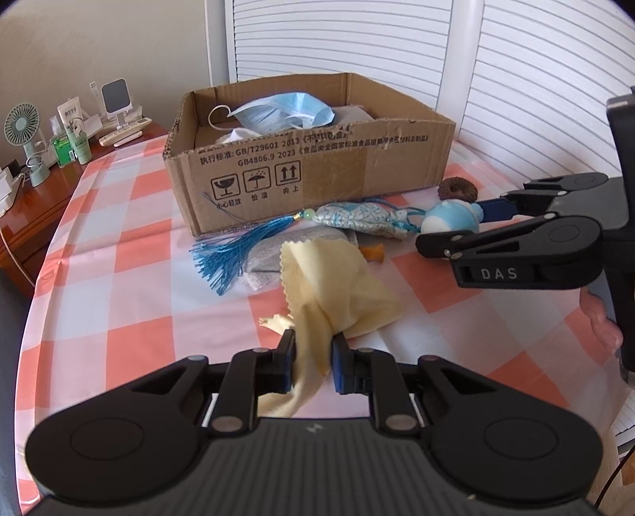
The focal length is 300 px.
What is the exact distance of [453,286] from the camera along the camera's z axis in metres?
0.20

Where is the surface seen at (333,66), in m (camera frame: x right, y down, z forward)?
(0.046, -0.458, 0.560)

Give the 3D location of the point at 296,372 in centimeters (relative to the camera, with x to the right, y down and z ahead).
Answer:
(-0.8, 4.6, 12.5)

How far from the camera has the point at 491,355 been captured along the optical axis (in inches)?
6.43

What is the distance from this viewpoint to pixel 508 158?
0.38m

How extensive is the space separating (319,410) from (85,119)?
36.61 inches

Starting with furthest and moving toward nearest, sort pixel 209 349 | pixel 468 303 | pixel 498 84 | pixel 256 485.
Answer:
pixel 498 84, pixel 468 303, pixel 209 349, pixel 256 485

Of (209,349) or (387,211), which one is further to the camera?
(387,211)

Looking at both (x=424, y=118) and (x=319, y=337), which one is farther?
(x=424, y=118)

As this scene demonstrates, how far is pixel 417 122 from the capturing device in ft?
0.72

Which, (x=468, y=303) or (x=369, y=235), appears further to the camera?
(x=369, y=235)

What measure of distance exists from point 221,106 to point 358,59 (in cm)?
33.7

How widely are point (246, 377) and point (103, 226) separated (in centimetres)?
26.9

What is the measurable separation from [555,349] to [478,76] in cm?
40.3

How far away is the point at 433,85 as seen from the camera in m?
0.43

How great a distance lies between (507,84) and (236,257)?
1.461 ft

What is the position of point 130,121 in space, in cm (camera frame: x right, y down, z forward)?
(-48.1, -38.4, 59.8)

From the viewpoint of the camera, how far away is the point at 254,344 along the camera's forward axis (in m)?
0.17

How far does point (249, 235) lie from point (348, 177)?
0.314 ft

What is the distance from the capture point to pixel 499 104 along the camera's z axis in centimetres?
33.6

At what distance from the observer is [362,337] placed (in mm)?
172

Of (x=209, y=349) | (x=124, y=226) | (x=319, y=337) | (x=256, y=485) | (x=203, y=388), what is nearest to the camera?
(x=256, y=485)

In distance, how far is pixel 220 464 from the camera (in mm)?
46
